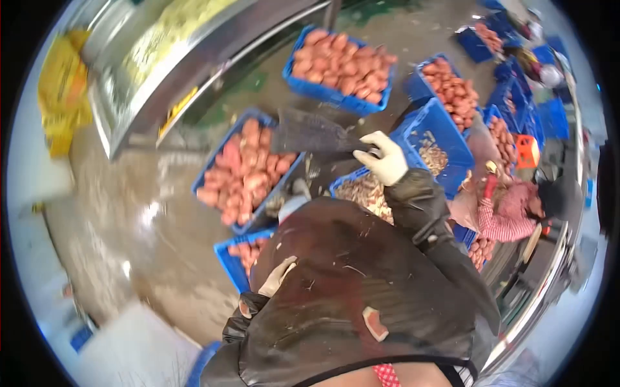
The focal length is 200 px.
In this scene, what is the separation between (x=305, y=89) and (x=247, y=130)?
411mm

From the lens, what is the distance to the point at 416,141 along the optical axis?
123.6cm

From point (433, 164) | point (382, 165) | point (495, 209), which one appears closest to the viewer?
point (382, 165)

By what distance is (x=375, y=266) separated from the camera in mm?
281

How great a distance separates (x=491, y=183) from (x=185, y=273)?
2.332 m

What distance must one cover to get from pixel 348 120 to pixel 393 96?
0.414m

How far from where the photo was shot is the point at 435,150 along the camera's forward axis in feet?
4.216

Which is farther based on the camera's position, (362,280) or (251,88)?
(251,88)

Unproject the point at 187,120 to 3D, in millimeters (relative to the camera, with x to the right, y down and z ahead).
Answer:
(-896, -498, 1161)

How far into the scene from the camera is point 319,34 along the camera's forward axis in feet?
2.821

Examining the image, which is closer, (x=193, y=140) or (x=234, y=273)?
(x=234, y=273)

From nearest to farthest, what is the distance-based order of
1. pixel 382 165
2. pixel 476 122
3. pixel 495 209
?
1. pixel 382 165
2. pixel 495 209
3. pixel 476 122

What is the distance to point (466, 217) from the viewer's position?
0.877 m

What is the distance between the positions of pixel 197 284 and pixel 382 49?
2155mm

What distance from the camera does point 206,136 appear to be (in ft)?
3.955

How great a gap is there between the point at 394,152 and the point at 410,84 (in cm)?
123.2

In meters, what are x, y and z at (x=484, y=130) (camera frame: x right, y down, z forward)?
(1.240, -0.421, 0.953)

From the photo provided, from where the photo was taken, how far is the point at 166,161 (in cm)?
118.4

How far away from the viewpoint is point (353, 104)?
3.324 ft

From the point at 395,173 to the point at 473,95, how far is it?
133.3 cm

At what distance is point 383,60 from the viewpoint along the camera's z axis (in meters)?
0.886

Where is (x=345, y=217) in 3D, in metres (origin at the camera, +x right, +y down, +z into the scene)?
(0.100, 0.079, 0.562)

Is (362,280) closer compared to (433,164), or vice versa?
(362,280)
